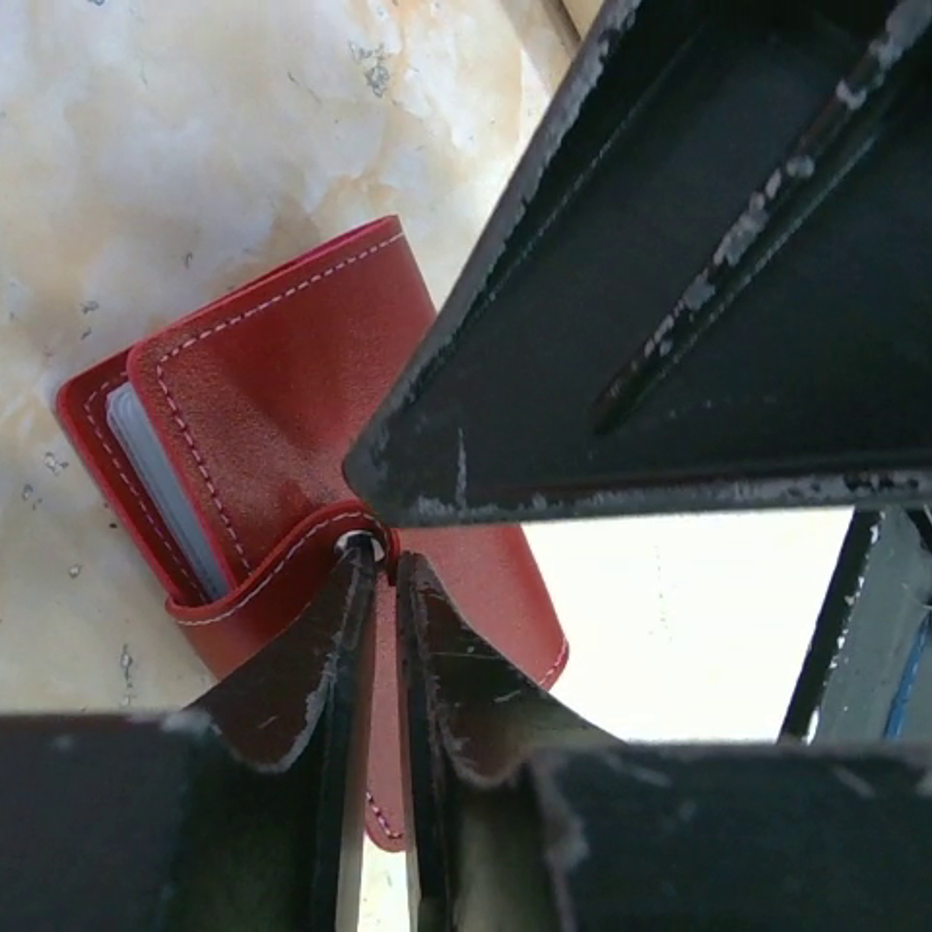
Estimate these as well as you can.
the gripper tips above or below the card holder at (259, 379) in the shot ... below
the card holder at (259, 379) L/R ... left
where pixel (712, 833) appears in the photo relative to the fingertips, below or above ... below
